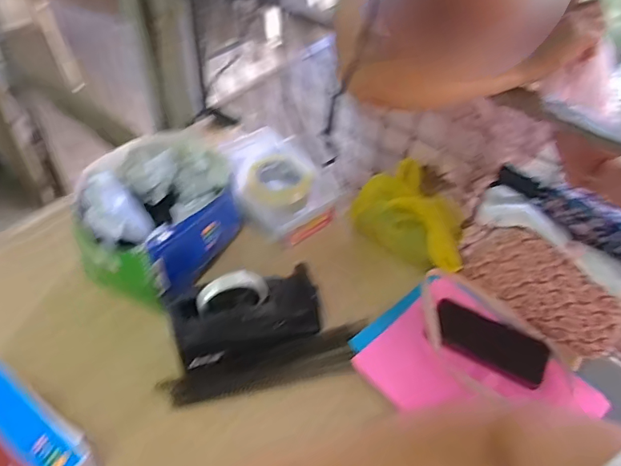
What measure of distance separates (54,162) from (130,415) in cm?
182.6

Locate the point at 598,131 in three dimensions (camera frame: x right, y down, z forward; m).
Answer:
(0.369, -0.129, 0.636)

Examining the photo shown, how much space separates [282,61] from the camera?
0.934 m

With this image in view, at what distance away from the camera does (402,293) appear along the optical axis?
0.782 meters

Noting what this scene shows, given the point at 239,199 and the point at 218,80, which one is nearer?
the point at 239,199

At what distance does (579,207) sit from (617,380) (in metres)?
0.392

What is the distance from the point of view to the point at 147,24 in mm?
984

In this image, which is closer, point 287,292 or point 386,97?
point 287,292

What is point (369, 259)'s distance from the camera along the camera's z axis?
822 mm

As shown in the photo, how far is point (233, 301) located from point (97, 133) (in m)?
1.232

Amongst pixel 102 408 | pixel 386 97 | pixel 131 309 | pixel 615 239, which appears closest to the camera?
pixel 615 239

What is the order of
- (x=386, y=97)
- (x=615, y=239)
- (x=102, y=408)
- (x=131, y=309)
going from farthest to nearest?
(x=386, y=97) > (x=131, y=309) > (x=102, y=408) > (x=615, y=239)

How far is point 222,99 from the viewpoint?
1.112 metres

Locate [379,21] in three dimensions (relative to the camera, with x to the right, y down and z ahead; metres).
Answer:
(0.158, -0.486, 1.146)

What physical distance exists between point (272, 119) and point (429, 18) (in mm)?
398

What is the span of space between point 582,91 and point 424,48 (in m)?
0.437

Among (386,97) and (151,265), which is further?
(386,97)

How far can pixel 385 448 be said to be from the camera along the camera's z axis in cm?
44.1

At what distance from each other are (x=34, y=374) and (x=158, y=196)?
311 mm

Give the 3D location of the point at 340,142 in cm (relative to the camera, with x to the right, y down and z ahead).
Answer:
(5.6, -17.2, 94.7)

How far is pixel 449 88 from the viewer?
1.120 m

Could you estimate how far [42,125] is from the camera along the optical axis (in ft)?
6.892

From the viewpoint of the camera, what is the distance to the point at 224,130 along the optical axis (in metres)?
1.146
